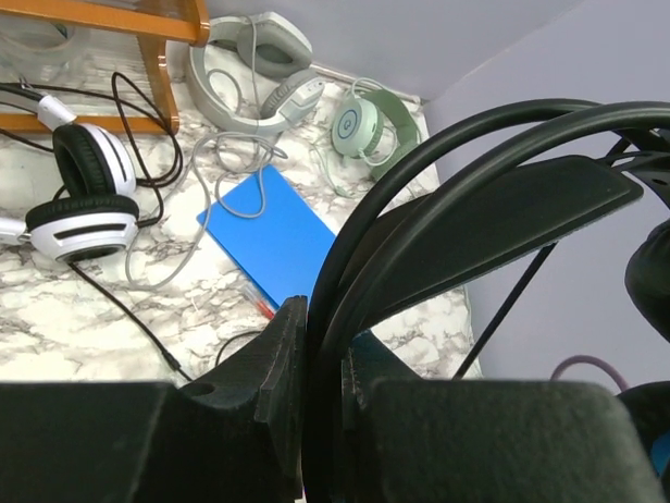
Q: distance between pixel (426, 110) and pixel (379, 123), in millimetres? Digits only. 361
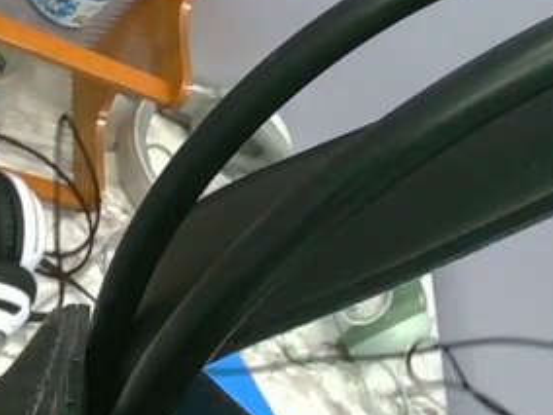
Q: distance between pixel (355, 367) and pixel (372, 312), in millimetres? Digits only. 95
